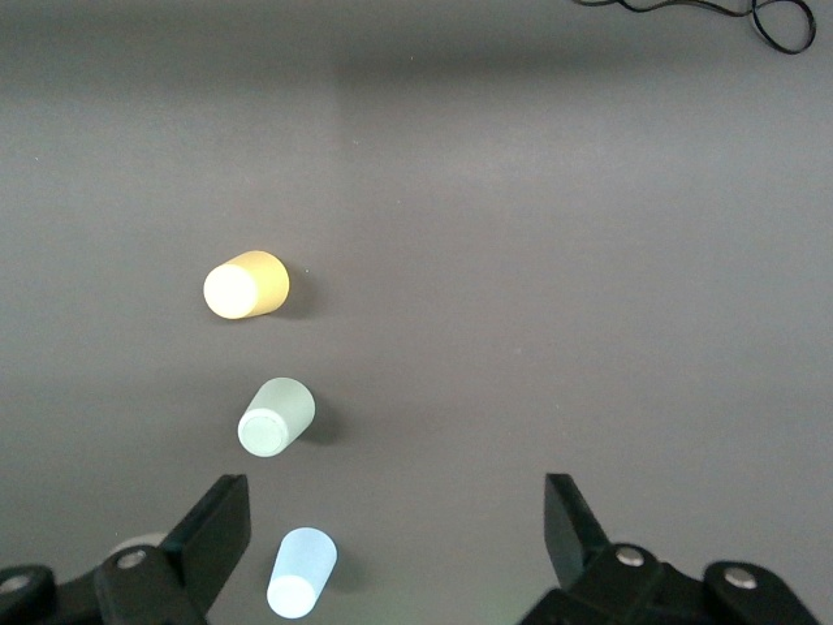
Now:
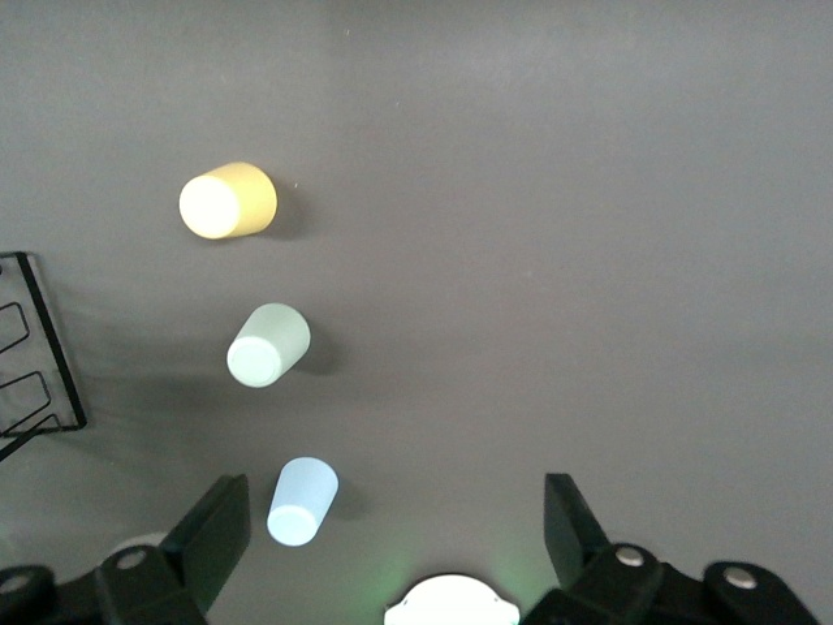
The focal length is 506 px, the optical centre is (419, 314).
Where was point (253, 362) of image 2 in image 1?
[262, 433]
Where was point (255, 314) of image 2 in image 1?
[265, 387]
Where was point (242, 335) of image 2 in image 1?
[252, 407]
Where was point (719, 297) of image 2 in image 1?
[695, 373]
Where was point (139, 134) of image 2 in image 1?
[170, 226]
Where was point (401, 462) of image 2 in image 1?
[399, 533]
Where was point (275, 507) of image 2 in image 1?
[275, 577]
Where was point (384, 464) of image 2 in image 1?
[383, 534]
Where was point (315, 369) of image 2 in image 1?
[319, 439]
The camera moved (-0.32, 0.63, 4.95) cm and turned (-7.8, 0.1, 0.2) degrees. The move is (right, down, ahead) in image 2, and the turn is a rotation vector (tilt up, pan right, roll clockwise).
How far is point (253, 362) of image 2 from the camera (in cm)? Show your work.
Same point in image 1: (262, 433)
Lens distortion: small
With the camera's turn undone = (262, 433) rotated by (7.8, -0.1, -0.2) degrees = (265, 363)
Shift in x = 265 - 253 = 12 px
Pixels from centre = 265 - 419 = -154 px
Depth = (focal length × move right - pixels from centre × move ahead) / shift = (506 × (-0.32) - (-154) × 4.95) / 12 = (-161.92 - (-762.3)) / 12 = 600.38 / 12 = 50.0 cm
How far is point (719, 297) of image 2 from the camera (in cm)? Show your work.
Same point in image 1: (695, 373)
Lens distortion: small
With the camera's turn undone = (695, 373) rotated by (7.8, -0.1, -0.2) degrees = (692, 303)
Shift in x = 692 - 719 = -27 px
Pixels from centre = 692 - 419 = 273 px
Depth = (focal length × move right - pixels from centre × move ahead) / shift = (506 × (-0.32) - 273 × 4.95) / (-27) = (-161.92 - 1351.35) / (-27) = -1513.27 / (-27) = 56.0 cm
